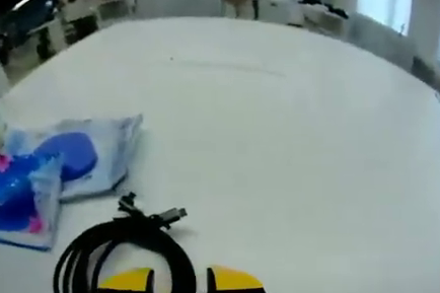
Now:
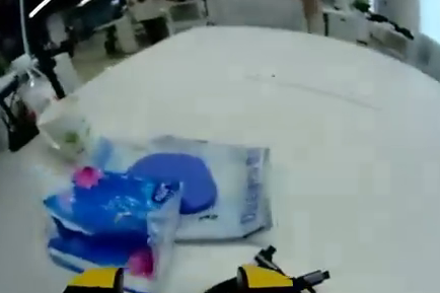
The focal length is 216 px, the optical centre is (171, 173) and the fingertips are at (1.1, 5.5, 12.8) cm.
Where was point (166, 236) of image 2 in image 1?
[51, 197]
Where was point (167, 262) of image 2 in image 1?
[54, 217]
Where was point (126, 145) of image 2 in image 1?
[33, 133]
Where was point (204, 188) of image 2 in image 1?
[85, 156]
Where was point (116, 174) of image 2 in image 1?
[21, 156]
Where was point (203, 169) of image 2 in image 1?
[87, 142]
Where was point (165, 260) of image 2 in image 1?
[52, 216]
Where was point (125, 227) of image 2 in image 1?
[21, 192]
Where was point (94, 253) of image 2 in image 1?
[7, 222]
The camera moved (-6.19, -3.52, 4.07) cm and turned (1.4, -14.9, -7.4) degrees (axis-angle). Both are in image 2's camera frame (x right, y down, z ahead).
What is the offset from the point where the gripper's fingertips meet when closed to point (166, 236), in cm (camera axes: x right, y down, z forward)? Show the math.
Match in image 1: (51, 197)
Lens distortion: too large to triangulate
Depth by eye: about 15.8 cm
Right of the camera: about -0.4 cm
Down from the camera: about 4.8 cm
From the fingertips = (right, down, depth) - fingertips = (-0.4, 4.8, 15.8) - (1.1, 5.5, 12.8) = (-1.5, -0.7, 3.0) cm
Between the fingers? no
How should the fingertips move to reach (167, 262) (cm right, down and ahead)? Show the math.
Match in image 1: (54, 217)
Lens distortion: noticeable, but triangulation still works here
Without the rotation = (54, 217) rotated by (-1.4, 14.9, 7.4) degrees = (114, 207)
Disparity in y = 207 - 262 = -55 px
Pixels from centre = 207 - 173 = 34 px
Depth = (focal length * move down - pixels from centre * move ahead) / disparity = (216 * (-3.52) - 34 * 4.07) / (-55) = (-760.32 - 138.38) / (-55) = -898.7 / (-55) = 16.3 cm
Right of the camera: about -0.3 cm
Down from the camera: about 7.1 cm
From the fingertips = (right, down, depth) - fingertips = (-0.3, 7.1, 16.3) - (1.1, 5.5, 12.8) = (-1.4, 1.6, 3.5) cm
Between the fingers? no
